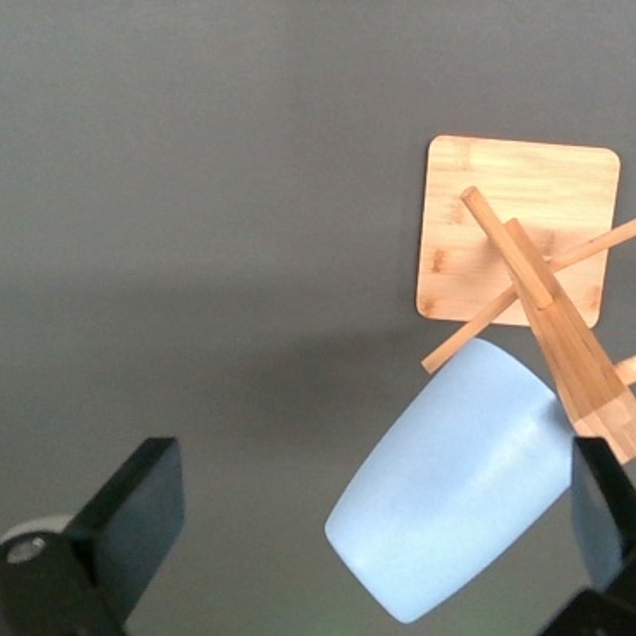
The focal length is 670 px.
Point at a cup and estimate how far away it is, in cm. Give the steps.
Position in the image: (473, 463)
Opposite edges: (356, 577), (545, 387)
Size in the image = sqrt((545 - 356)^2 + (577 - 387)^2) = 268 px
Physical size ≈ 10.8 cm
Depth = focal length * physical size / size in the image = 670 * 10.8 / 268 = 27.0 cm
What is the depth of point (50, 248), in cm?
59.3
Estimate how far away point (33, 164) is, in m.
0.58
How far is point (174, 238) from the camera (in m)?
0.59
